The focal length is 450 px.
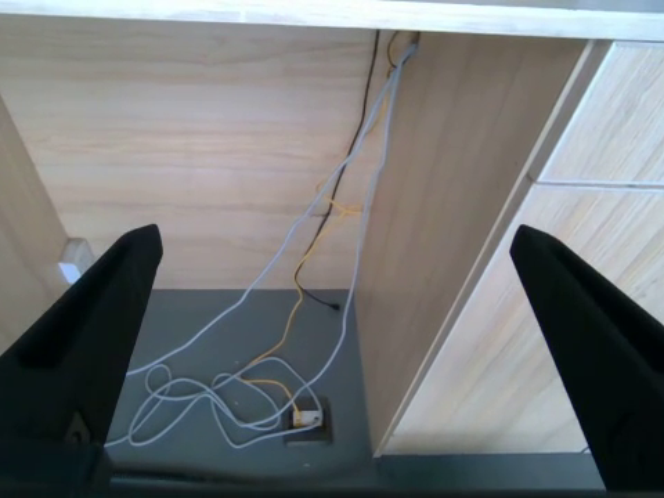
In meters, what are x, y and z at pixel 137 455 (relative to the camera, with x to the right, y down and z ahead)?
(-0.451, 0.481, 1.045)

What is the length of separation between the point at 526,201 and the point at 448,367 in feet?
1.063

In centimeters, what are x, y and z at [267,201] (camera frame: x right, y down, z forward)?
(-15.3, -11.2, 110.9)

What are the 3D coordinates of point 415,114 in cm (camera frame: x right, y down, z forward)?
(14.0, -22.4, 78.8)

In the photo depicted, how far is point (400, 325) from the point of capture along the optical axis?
0.860 meters

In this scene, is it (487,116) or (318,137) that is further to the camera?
(318,137)

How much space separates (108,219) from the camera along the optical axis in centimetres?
112.5

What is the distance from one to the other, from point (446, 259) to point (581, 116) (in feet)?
1.056

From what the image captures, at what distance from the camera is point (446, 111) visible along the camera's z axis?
25.85 inches

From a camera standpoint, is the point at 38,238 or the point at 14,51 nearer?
the point at 14,51

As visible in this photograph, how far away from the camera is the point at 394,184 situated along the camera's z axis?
907mm

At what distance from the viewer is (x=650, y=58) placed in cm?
31.1

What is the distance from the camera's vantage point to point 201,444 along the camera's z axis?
3.515ft

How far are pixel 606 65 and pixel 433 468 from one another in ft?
2.941

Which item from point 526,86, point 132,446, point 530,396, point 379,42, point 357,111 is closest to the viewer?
point 526,86

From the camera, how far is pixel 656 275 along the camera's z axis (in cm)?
50.1

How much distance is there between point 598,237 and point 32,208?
3.431ft

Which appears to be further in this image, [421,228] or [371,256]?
[371,256]

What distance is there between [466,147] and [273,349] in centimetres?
81.7

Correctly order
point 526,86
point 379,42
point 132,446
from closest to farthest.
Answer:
point 526,86 → point 379,42 → point 132,446

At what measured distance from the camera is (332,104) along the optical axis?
0.928 metres

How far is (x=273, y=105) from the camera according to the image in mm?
924

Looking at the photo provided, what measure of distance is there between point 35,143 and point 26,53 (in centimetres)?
20.4
